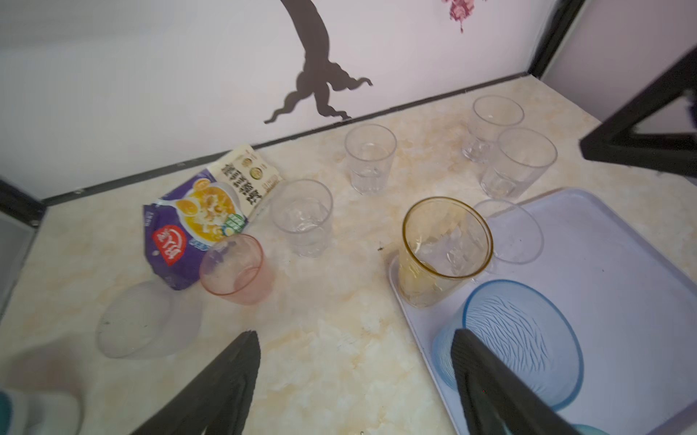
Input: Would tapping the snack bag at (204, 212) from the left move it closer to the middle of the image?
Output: yes
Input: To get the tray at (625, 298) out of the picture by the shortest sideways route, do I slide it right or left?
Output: right
